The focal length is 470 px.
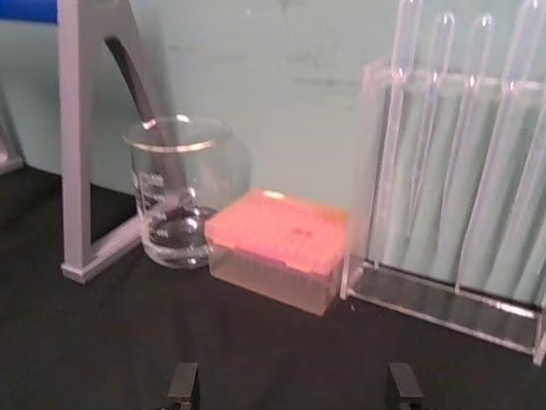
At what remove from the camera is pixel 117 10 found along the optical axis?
14.74 inches

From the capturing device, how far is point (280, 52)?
0.40 meters

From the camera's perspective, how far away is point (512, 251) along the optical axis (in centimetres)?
36.5

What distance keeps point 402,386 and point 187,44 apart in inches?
14.97

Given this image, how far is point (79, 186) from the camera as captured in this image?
0.38m

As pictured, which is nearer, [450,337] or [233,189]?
[450,337]

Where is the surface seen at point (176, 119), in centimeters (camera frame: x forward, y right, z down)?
(44.5, -9.1, -8.0)

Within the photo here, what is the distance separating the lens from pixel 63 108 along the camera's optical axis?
0.37 meters

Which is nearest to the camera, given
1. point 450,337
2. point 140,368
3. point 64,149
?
point 140,368

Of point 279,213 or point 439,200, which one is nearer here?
point 439,200

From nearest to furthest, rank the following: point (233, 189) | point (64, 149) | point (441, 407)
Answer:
point (441, 407), point (64, 149), point (233, 189)

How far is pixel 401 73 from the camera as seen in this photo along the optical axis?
0.32 meters

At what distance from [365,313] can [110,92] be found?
0.35m

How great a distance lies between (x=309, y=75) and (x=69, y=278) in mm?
272

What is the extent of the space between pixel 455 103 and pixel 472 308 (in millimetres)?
163

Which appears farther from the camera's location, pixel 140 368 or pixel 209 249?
pixel 209 249

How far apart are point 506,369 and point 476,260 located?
9.7 cm

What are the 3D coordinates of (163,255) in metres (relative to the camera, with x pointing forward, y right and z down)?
(0.418, -0.098, 0.046)

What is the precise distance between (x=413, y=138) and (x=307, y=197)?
0.386ft

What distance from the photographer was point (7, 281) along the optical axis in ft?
1.31

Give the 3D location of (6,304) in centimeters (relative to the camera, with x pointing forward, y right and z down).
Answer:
(37.3, -21.8, 8.1)

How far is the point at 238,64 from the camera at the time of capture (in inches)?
16.69

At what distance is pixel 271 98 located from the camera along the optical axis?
0.42 meters
